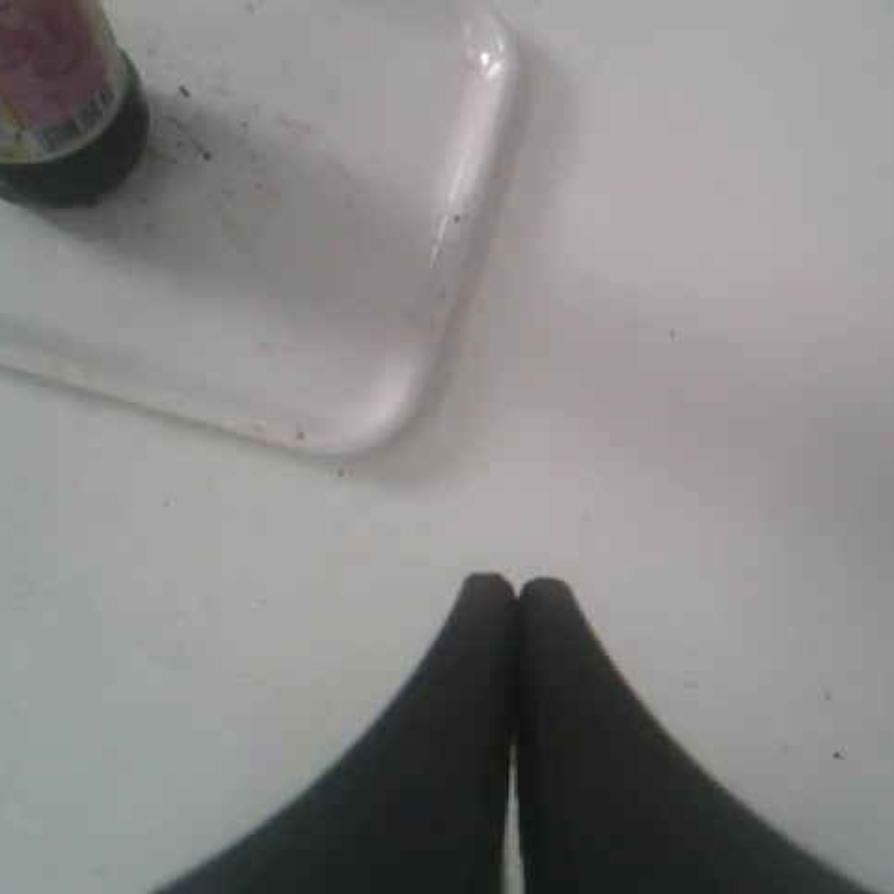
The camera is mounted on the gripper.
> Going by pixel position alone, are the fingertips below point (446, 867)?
No.
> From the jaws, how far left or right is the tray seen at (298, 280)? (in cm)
7.5 cm to the left.
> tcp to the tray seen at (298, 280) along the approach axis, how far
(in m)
0.225 m.
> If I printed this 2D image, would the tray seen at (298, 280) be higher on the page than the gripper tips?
Yes.
